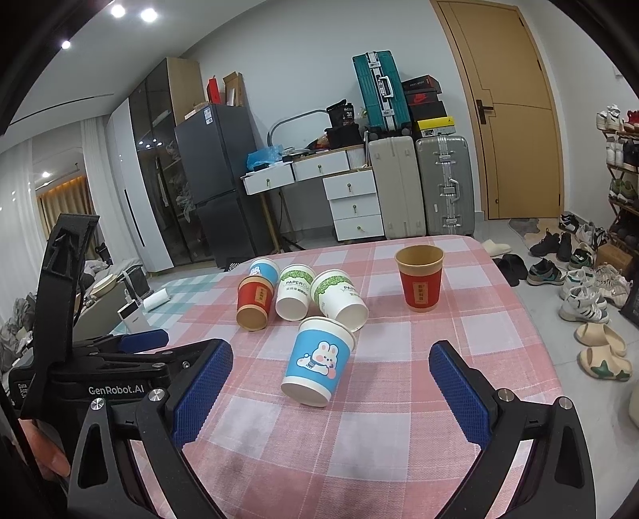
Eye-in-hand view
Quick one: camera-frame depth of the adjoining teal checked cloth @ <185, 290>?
92.1 centimetres
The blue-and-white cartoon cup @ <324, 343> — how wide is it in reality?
5.9 centimetres
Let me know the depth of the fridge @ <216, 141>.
159.9 centimetres
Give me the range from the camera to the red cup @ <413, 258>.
36.5 centimetres
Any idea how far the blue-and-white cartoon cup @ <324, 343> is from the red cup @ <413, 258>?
20.0 centimetres
